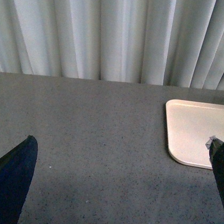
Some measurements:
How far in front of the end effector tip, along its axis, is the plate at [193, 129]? approximately 31.3 cm
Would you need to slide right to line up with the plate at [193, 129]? yes
